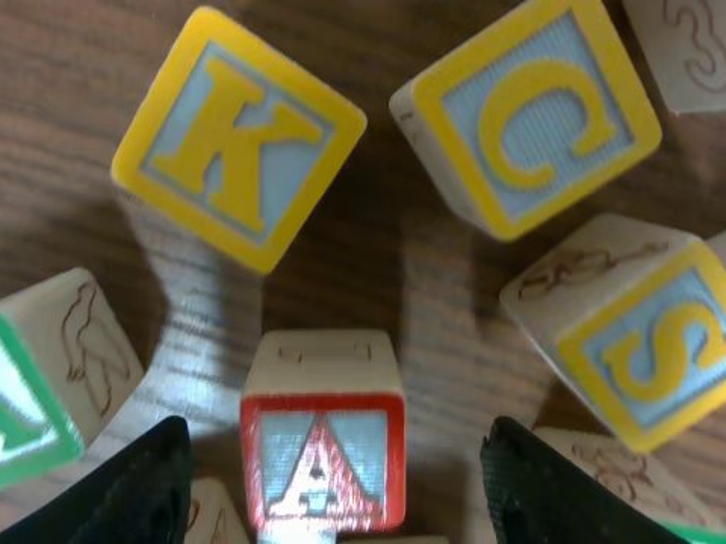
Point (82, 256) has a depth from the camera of 4.2 inches.
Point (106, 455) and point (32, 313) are 2.1 inches apart.
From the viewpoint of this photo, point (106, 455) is 4.7 inches away.
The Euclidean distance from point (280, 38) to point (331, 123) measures 1.5 inches.
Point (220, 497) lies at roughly 4.7 inches from the camera.
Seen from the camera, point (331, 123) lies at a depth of 2.9 inches.
